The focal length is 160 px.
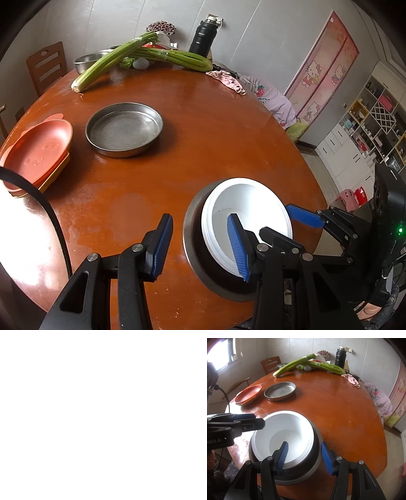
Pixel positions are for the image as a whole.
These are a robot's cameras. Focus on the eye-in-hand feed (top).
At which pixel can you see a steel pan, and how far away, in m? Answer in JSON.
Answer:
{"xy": [124, 130], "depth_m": 0.245}

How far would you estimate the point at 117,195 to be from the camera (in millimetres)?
178

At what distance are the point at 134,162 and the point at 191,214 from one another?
12.6 centimetres

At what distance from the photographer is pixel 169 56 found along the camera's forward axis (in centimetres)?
46.3

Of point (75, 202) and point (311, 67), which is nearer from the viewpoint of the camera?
point (75, 202)

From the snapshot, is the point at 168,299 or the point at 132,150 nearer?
the point at 168,299

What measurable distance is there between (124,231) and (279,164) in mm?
341

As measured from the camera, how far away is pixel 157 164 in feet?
0.742

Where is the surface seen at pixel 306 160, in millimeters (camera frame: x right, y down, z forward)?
(1688, -273, 2094)

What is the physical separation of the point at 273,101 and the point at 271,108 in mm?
66

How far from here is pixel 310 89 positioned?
1.310m

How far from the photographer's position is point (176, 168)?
234mm

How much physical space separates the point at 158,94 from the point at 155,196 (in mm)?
291

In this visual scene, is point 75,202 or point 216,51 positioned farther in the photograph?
point 216,51

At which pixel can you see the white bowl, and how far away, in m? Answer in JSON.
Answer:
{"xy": [246, 216], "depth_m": 0.182}

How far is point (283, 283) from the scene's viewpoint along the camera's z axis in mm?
49

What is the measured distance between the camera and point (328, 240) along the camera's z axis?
4.009 ft

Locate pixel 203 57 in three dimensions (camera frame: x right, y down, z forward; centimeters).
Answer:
(0.8, -54.3, 55.2)

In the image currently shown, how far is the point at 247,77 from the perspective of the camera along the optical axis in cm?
102.5
